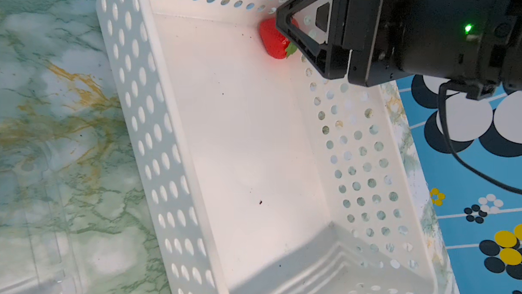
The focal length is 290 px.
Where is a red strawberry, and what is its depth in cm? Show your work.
Pixel: (278, 45)
Opposite edges: (261, 22), (286, 56)
Size in pixels = √((286 − 261)² + (56 − 22)²) = 42 px
Real size ≈ 4.0 cm
Depth = focal length × real size ÷ size in pixels = 290 × 4.0 ÷ 42 = 27.6 cm
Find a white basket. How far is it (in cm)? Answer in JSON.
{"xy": [289, 247], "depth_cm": 26.9}
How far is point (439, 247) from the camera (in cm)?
46.8
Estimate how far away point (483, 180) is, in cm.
49.1
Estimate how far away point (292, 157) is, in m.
0.293
